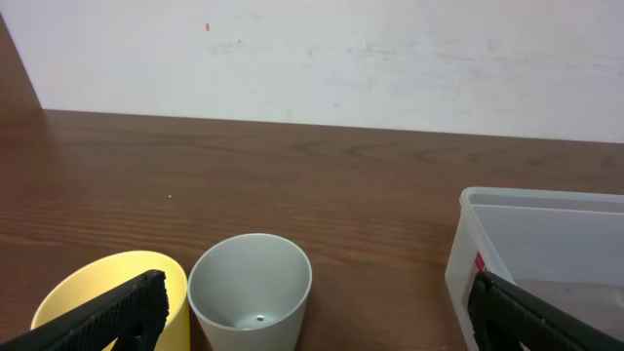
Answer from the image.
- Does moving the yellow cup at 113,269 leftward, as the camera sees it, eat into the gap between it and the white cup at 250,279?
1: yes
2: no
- 2
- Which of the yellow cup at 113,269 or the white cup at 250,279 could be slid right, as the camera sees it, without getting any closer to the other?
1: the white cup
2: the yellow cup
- 1
